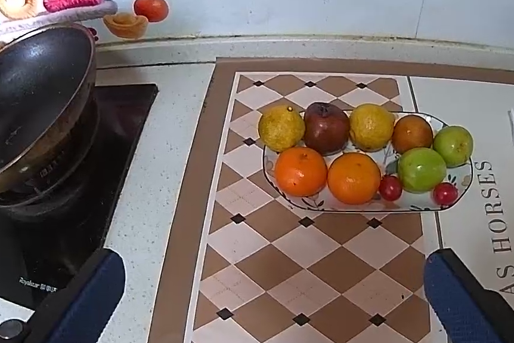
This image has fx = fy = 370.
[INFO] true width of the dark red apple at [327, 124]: 5.4 centimetres
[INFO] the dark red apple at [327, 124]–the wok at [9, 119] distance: 50.1 centimetres
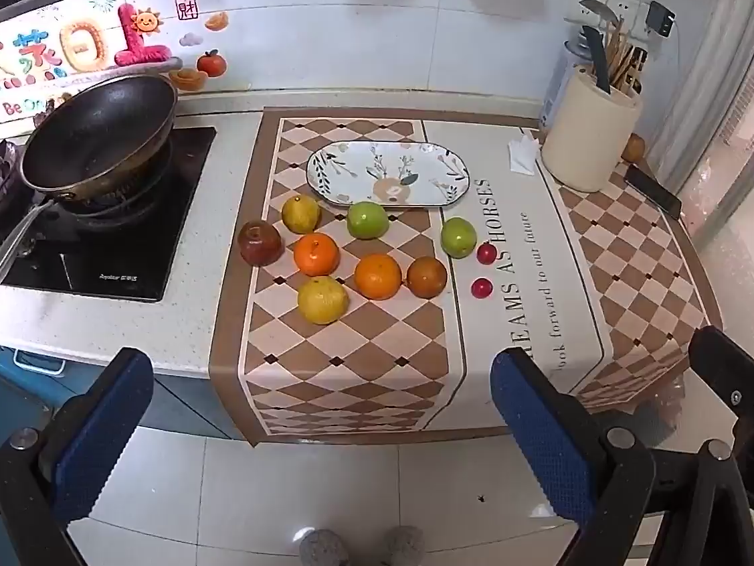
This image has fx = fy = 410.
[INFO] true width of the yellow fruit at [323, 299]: 6.2 centimetres
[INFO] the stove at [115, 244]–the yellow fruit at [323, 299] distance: 37.2 centimetres
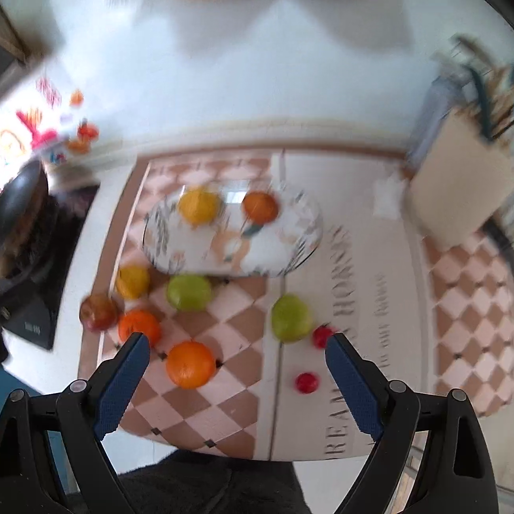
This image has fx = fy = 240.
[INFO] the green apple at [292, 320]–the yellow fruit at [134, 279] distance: 22.6 centimetres
